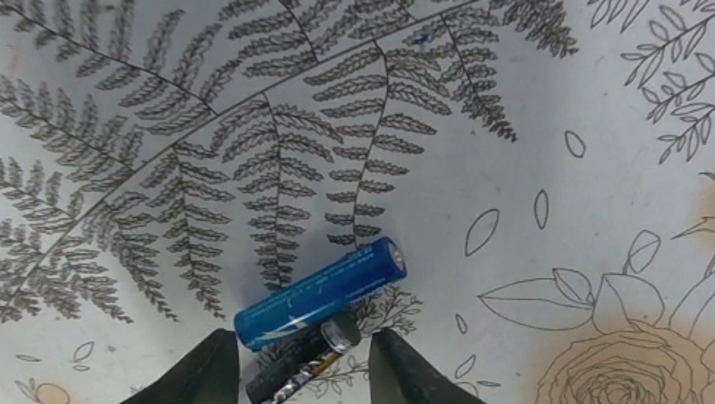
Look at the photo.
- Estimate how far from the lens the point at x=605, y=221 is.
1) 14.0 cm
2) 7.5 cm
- 1)
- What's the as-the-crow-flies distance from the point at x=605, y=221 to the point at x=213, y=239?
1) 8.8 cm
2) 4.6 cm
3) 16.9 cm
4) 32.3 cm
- 1)
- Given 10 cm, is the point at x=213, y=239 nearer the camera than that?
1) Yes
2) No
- 2)
